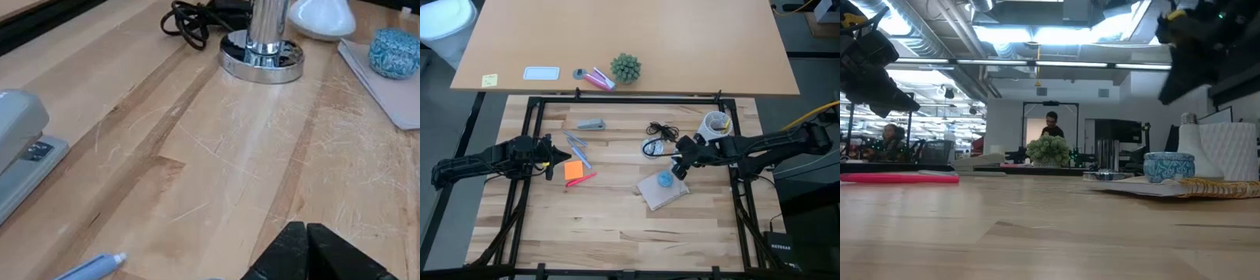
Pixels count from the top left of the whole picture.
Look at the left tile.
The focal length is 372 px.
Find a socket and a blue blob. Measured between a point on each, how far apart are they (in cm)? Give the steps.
Socket: pixel (262, 48), depth ~ 40.1 cm
Blue blob: pixel (396, 52), depth ~ 40.3 cm
Offset in the image plane ~ 14.6 cm
Depth offset = 40.3 - 40.1 = 0.2 cm
Total distance = sqrt(offset in the image plane**2 + depth offset**2) = sqrt(14.6**2 + 0.2**2) = 14.6 cm
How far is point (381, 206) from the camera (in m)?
0.288
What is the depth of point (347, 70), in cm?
44.9
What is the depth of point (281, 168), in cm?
30.3
